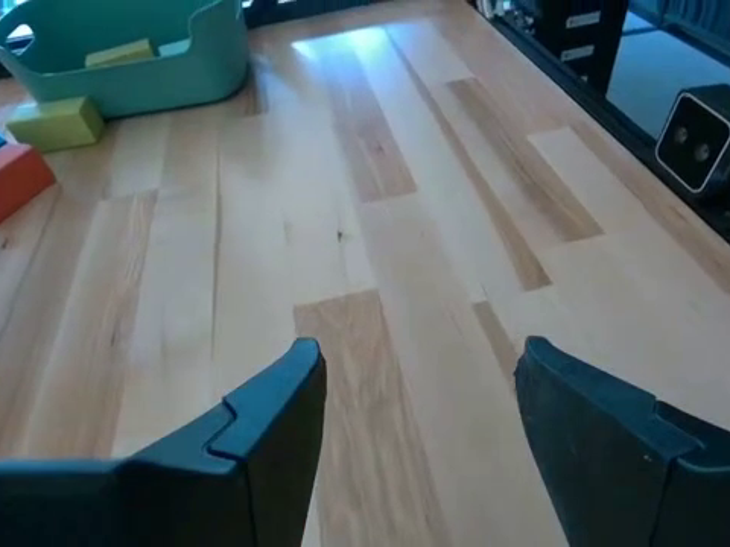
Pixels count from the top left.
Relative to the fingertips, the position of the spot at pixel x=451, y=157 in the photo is higher.
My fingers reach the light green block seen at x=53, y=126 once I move 10.9 inches left, 1.4 inches up and 12.8 inches forward.
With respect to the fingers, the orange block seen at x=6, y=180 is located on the left.
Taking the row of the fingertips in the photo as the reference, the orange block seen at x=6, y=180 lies above it.
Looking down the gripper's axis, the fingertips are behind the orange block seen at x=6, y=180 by 10.1 inches.
